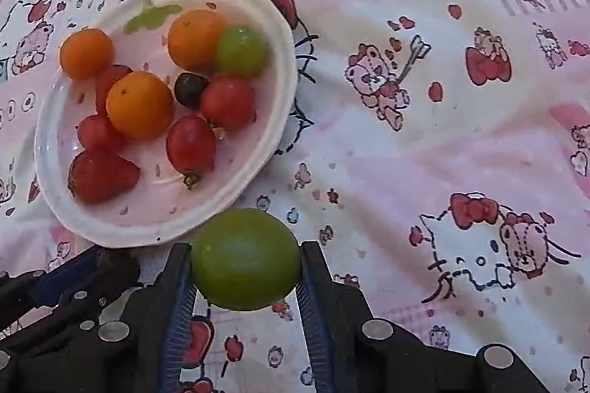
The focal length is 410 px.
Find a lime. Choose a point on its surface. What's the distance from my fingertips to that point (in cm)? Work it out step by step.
Where the fingertips would meet: pixel (249, 263), depth ≈ 12.9 cm
Lime: pixel (245, 253), depth ≈ 10.6 cm
Forward = object depth − fingertip depth = 10.6 − 12.9 = -2.3 cm
Right of the fingertips ≈ -0.1 cm
Down from the fingertips ≈ -1.0 cm
Total distance = √(forward² + right² + down²) = √((-2.3)² + (-0.1)² + (-1.0)²) = 2.5 cm
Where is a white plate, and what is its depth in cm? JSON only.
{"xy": [157, 211], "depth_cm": 24.1}
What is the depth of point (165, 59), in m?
0.30
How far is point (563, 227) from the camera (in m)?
0.14
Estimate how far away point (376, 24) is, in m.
0.21
